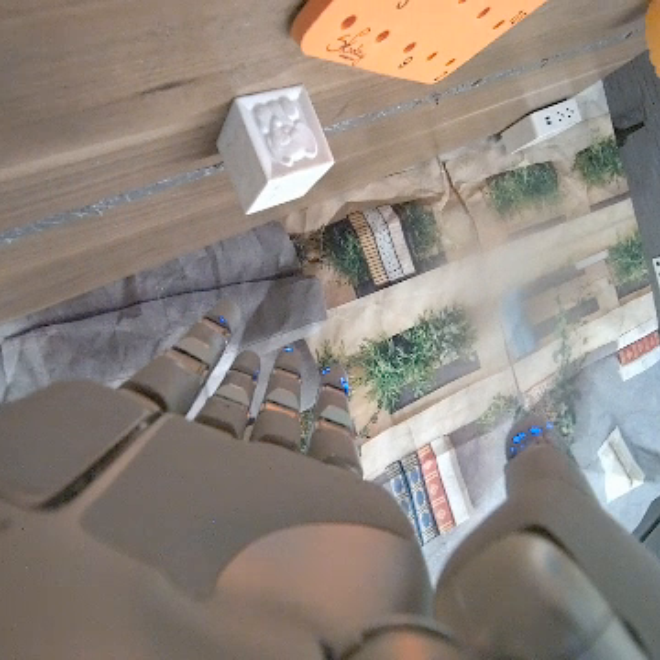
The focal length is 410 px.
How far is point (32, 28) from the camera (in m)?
0.145
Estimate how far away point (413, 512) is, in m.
0.672
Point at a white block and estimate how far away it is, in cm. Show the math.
Pixel: (275, 145)
Edge pixels: (225, 165), (320, 127)
Size in the image = √((320 - 225)² + (165 - 127)²) = 102 px
Actual size ≈ 6.9 cm
Distance = focal length × actual size / size in the image = 410 × 6.9 / 102 = 27.7 cm
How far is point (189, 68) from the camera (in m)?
0.205
